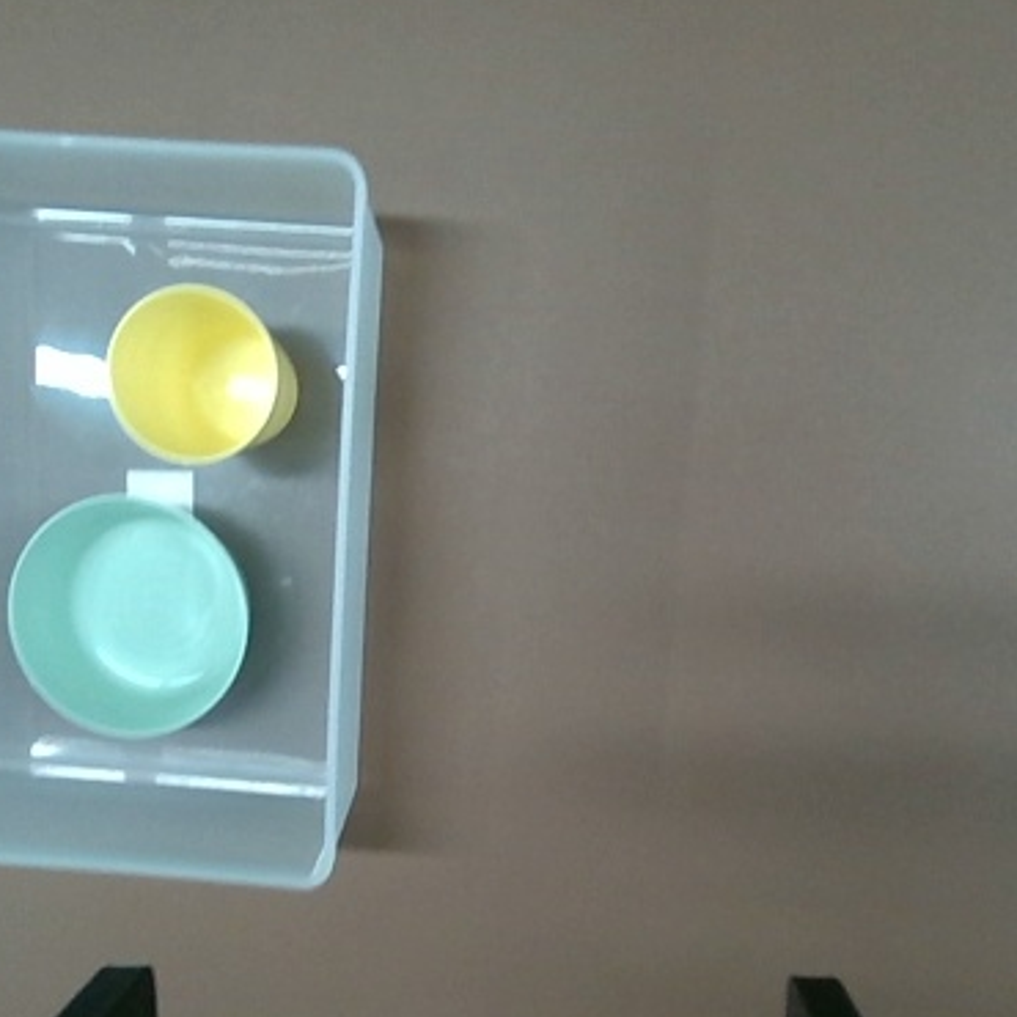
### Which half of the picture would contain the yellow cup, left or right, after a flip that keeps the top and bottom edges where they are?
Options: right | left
right

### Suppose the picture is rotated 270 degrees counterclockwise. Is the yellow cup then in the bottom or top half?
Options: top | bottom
top

